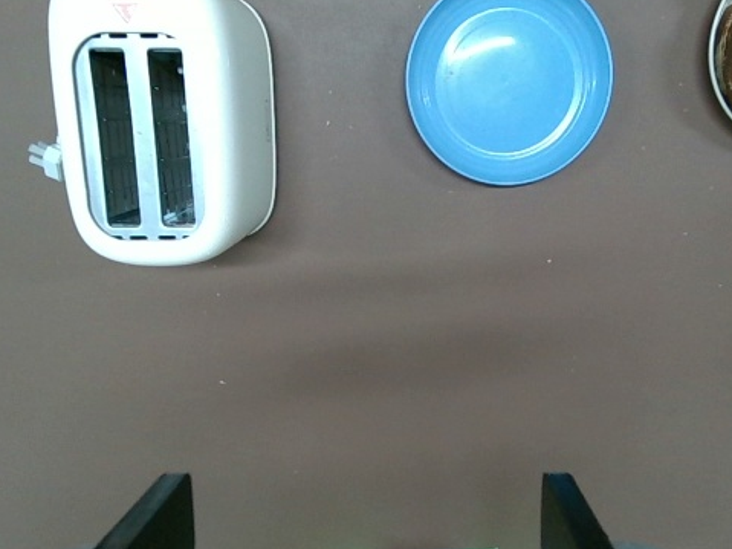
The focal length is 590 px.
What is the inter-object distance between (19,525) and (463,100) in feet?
2.321

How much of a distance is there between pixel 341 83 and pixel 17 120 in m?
0.326

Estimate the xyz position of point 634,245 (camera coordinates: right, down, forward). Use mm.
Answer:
(288, -31, 612)

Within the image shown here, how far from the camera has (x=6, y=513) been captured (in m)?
0.729

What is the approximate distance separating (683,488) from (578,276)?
303 millimetres

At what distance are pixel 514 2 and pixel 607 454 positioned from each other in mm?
508

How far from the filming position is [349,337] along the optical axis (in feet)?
2.143

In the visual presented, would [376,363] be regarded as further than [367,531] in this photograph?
No

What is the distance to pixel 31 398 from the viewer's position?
2.258ft

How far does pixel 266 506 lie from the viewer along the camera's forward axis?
71.3 cm

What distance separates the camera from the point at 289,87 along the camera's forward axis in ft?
1.929

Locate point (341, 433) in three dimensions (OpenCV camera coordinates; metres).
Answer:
(-0.027, 0.181, 0.684)

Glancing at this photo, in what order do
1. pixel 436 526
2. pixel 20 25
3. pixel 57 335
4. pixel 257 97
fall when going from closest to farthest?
1. pixel 257 97
2. pixel 20 25
3. pixel 57 335
4. pixel 436 526

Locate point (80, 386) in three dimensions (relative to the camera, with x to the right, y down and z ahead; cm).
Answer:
(-31.7, 12.4, 68.2)

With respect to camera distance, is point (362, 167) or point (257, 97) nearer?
point (257, 97)

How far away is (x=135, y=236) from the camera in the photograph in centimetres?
46.8

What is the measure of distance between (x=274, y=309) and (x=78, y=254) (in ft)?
0.696

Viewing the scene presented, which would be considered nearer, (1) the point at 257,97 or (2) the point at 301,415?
(1) the point at 257,97

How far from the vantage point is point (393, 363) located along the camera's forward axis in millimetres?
659

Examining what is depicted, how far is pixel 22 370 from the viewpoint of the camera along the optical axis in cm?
68.0

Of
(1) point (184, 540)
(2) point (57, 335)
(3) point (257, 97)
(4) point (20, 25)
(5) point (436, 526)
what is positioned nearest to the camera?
(1) point (184, 540)

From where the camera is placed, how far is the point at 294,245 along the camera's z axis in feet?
2.063

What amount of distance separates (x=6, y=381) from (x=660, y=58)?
0.777 m
